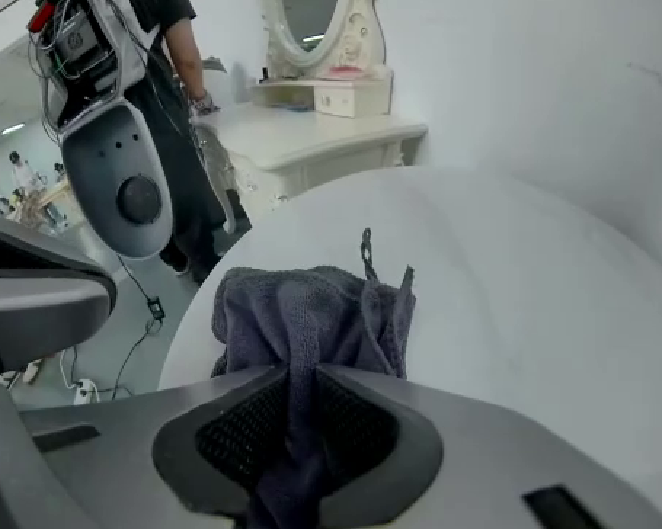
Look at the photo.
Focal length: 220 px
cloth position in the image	312,308
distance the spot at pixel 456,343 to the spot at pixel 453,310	24 mm
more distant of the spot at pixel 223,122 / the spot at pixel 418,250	The spot at pixel 223,122
